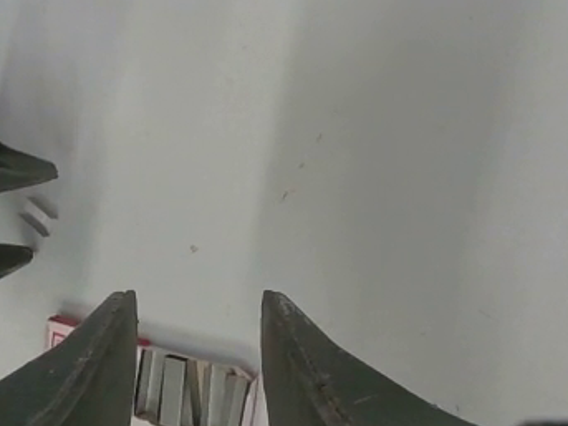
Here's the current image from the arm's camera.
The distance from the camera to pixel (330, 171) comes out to 305 millimeters.
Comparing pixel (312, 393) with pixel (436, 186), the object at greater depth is pixel (436, 186).
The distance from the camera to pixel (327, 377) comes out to 93 millimeters.
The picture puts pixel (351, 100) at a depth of 304 millimeters.
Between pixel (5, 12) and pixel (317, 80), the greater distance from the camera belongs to pixel (5, 12).
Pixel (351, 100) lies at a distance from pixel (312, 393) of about 231 millimeters.
